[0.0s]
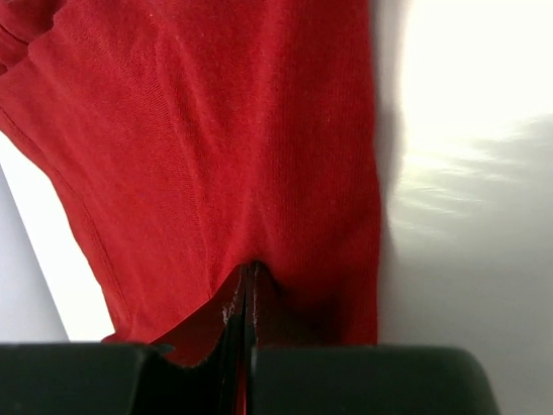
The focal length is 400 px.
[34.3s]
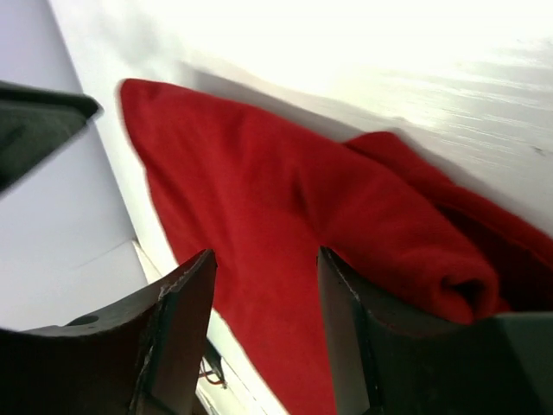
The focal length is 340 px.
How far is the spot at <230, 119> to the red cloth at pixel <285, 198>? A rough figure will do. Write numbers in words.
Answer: Five centimetres.
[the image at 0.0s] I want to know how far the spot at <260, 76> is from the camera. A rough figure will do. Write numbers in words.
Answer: Ten centimetres.
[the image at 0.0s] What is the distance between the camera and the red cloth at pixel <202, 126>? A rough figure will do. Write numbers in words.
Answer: Thirteen centimetres.
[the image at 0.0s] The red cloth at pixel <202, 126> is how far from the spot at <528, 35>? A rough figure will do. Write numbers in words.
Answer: Nine centimetres.
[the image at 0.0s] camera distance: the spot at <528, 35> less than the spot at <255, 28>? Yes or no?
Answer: Yes.
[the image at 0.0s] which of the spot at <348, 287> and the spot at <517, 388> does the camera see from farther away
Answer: The spot at <348, 287>.
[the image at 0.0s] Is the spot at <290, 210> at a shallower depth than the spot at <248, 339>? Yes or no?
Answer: No.
